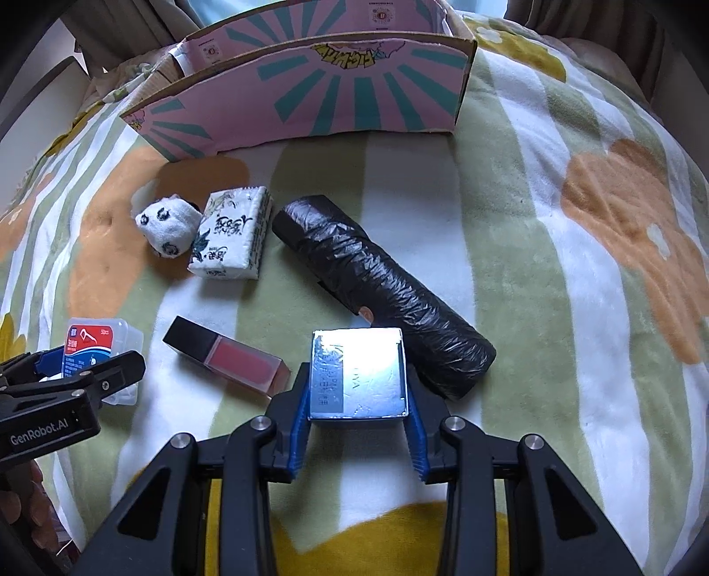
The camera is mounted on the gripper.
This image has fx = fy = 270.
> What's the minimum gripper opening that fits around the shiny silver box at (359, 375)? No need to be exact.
4 centimeters, roughly.
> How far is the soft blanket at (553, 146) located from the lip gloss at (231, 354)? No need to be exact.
roughly 32 centimeters
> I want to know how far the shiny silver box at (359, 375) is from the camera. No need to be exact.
I'd say 10 centimeters.
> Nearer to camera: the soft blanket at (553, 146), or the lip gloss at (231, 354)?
Looks like the lip gloss.
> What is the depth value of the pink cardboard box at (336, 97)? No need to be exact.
Depth: 16 centimeters.
